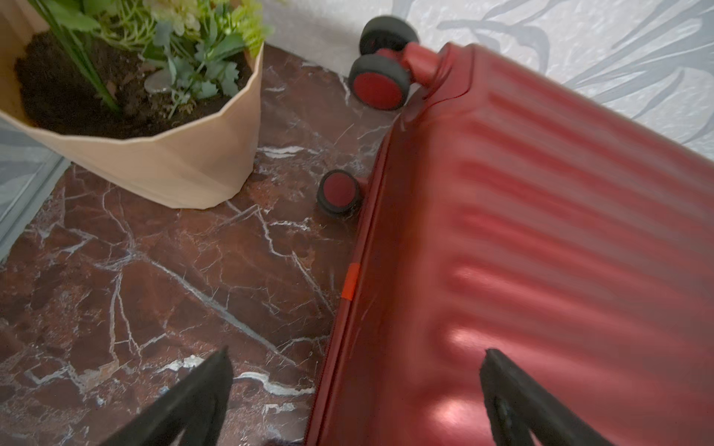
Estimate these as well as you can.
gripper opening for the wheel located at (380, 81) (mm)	48
